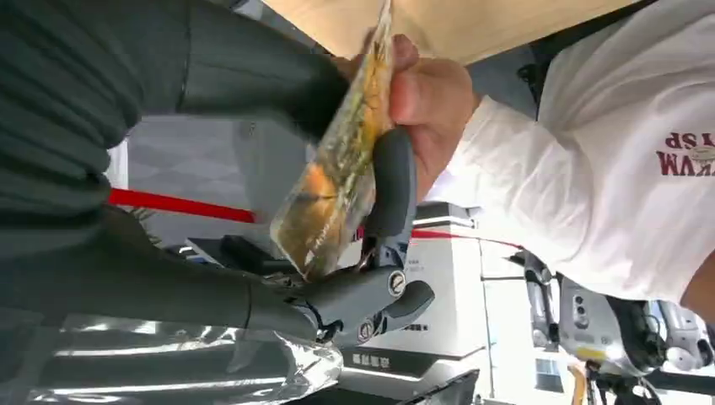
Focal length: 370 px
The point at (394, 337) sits 634.3 cm from the camera.
